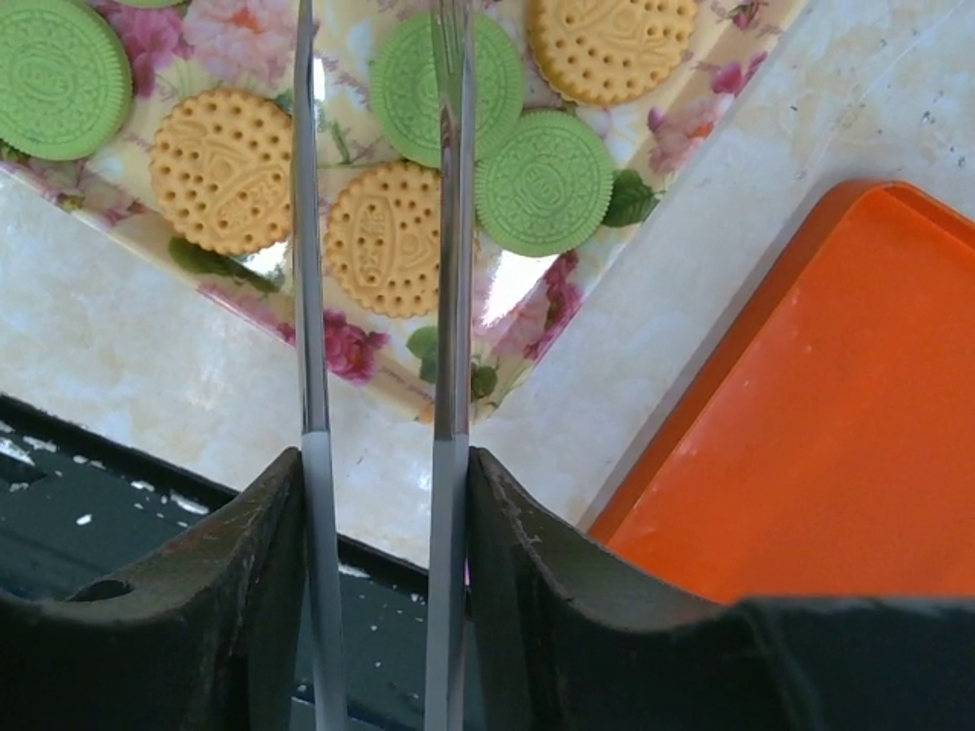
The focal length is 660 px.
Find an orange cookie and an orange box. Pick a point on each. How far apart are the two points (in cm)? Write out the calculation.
Orange cookie: at (221, 145), depth ≈ 19.2 cm
Orange box: at (841, 472), depth ≈ 25.0 cm
Gap across the image ≈ 24.4 cm
Depth gap = 25.0 − 19.2 = 5.8 cm
Total distance = √(gap across the image² + depth gap²) = √(24.4² + 5.8²) = 25.1 cm
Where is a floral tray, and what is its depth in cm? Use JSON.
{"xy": [204, 44], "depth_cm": 19.2}
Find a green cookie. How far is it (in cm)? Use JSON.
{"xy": [46, 67], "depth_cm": 18.6}
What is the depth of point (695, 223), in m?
0.221
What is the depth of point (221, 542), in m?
0.089
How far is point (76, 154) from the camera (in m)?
0.193
